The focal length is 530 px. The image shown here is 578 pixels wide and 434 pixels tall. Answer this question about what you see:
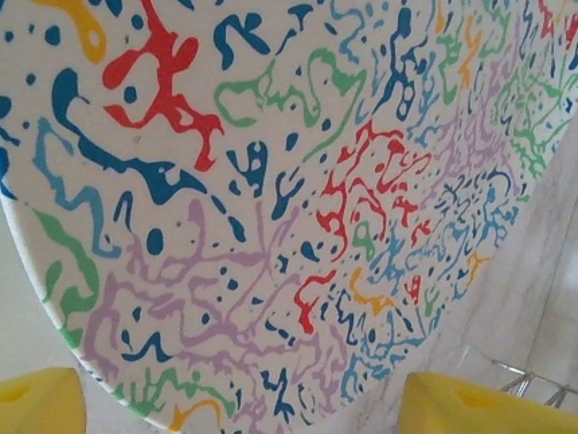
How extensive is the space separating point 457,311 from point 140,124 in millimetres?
265

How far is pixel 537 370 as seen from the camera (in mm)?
572

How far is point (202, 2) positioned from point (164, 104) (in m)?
0.019

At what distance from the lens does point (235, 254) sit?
0.126 m

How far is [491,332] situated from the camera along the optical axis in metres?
0.398

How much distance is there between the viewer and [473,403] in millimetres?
81

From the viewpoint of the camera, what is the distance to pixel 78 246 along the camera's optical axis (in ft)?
0.280

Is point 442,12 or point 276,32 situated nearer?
point 276,32

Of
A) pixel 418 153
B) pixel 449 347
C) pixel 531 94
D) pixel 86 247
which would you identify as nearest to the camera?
pixel 86 247

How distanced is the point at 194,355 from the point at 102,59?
73 millimetres

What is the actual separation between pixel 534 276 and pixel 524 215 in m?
0.110

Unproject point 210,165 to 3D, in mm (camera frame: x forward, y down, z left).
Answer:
(108, -10, 16)

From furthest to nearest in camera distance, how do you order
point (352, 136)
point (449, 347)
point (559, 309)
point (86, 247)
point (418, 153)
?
point (559, 309)
point (449, 347)
point (418, 153)
point (352, 136)
point (86, 247)

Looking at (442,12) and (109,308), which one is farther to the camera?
(442,12)

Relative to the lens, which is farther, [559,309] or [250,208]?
[559,309]

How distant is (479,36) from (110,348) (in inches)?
5.61

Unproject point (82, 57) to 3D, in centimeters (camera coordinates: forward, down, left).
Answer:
(7.6, -2.4, 3.0)

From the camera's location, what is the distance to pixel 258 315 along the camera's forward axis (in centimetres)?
14.2

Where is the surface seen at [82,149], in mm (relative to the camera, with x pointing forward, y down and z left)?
(81, -11, 33)

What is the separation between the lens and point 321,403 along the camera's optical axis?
0.182 metres

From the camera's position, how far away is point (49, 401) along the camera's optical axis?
76 mm

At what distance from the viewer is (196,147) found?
0.340 feet

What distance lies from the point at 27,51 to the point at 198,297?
2.68 inches
